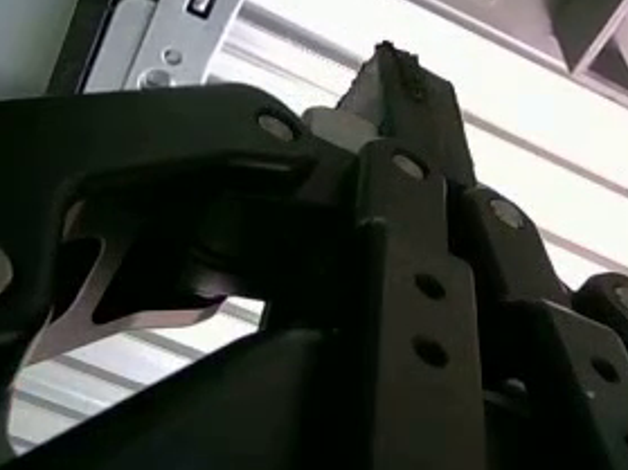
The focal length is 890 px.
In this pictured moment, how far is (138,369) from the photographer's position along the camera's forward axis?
0.48 m

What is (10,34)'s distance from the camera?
0.720ft

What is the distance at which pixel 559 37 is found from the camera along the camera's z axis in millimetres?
358

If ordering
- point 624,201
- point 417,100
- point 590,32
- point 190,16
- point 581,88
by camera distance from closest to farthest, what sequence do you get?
point 417,100, point 190,16, point 590,32, point 581,88, point 624,201

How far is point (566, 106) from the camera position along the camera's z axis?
39.7 cm

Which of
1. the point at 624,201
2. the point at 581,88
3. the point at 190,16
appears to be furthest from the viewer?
the point at 624,201

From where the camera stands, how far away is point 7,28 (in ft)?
0.72

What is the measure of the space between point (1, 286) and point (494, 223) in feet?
0.22

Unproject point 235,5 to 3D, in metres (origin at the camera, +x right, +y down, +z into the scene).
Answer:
(-0.018, -0.052, 0.198)

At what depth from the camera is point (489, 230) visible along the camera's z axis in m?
0.12

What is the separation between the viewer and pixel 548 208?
430 millimetres

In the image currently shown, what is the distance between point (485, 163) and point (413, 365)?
1.136 feet

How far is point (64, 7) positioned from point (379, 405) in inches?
6.66

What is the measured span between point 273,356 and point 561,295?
0.04m

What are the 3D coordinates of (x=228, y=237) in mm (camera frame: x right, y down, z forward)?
(-10, 0, 110)

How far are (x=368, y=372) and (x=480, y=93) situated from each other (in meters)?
0.33

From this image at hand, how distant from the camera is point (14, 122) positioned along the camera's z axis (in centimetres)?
9.4

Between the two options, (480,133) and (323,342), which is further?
(480,133)

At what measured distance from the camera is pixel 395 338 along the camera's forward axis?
0.08 metres

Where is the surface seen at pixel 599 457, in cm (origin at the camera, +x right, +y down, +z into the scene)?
(2.6, 2.0, 8.1)

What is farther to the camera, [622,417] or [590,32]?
[590,32]

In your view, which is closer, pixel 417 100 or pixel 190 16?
pixel 417 100

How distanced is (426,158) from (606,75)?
0.817 feet
